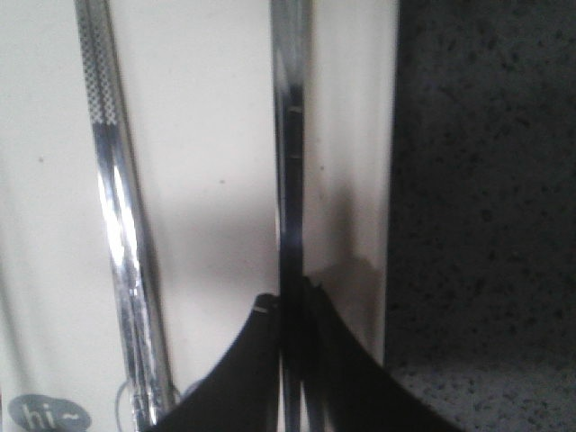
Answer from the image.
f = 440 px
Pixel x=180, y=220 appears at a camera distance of 13 cm.
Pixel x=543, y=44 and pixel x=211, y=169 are 9 cm apart.
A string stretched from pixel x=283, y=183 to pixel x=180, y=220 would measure 3 cm.
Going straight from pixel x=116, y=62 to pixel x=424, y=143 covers 8 cm.
